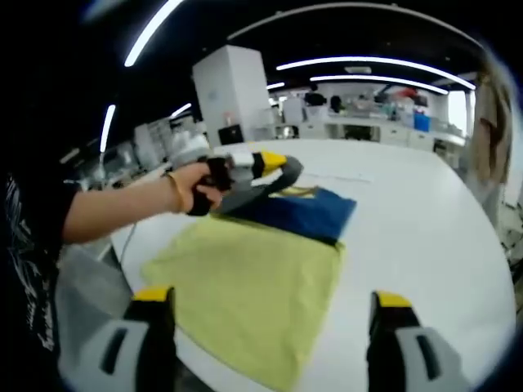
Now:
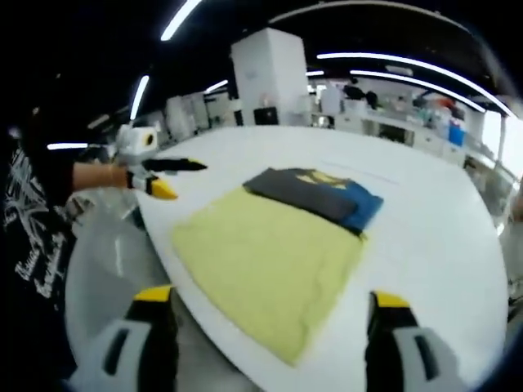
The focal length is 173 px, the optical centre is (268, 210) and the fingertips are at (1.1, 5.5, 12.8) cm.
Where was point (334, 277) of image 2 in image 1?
[315, 293]
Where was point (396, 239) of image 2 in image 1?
[376, 240]
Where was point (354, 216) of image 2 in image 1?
[326, 225]
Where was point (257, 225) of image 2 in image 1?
[227, 253]
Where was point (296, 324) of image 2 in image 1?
[281, 349]
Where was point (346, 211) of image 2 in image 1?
[318, 222]
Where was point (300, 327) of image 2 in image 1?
[286, 351]
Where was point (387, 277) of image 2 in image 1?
[372, 280]
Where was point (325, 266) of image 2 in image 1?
[303, 283]
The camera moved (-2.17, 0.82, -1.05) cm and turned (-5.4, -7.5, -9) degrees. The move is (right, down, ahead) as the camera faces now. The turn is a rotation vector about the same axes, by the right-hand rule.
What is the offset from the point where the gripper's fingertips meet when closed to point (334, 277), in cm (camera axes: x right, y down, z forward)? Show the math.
In image 1: (315, 293)
Lens distortion: too large to triangulate
Estimated depth: about 22.5 cm
Right of the camera: about 9.6 cm
Down from the camera: about 9.7 cm
From the fingertips = (right, down, depth) - fingertips = (9.6, 9.7, 22.5) - (1.1, 5.5, 12.8) = (8.5, 4.2, 9.7) cm
Would the fingertips close on that exact spot? no
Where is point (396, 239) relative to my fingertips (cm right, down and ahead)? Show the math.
In image 1: (376, 240)
Lens distortion: too large to triangulate
Estimated depth: about 25.7 cm
Right of the camera: about 24.2 cm
Down from the camera: about 5.5 cm
From the fingertips = (right, down, depth) - fingertips = (24.2, 5.5, 25.7) - (1.1, 5.5, 12.8) = (23.1, 0.0, 12.9) cm
Would the fingertips close on that exact spot? no
